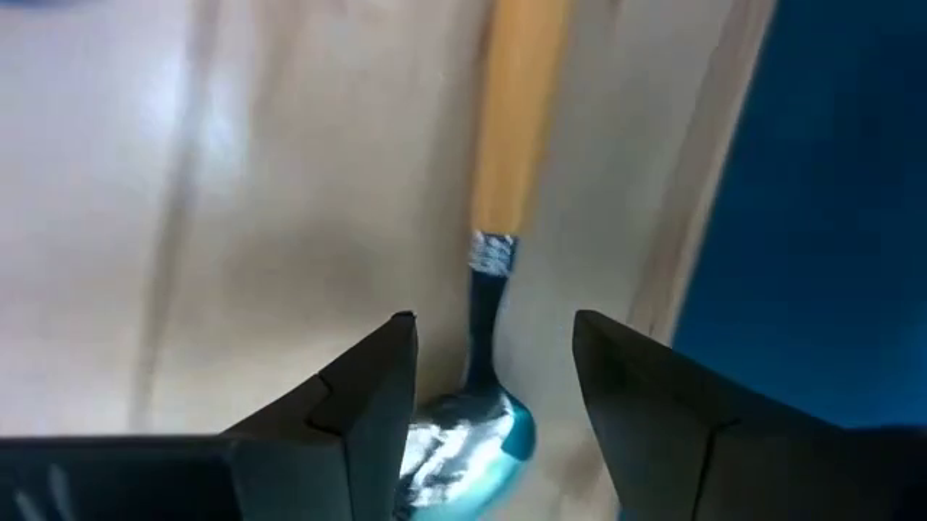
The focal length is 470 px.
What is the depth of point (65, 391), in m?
0.103
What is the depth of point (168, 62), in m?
0.095
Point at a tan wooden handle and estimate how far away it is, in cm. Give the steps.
Location: (529, 20)
Endpoints: (483, 109), (547, 119)
Size in the image = √((547 − 483)² + (119 − 109)²) = 65 px
True size ≈ 1.6 cm
Depth = focal length × true size / size in the image = 470 × 1.6 / 65 = 11.6 cm
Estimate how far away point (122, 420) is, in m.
0.108
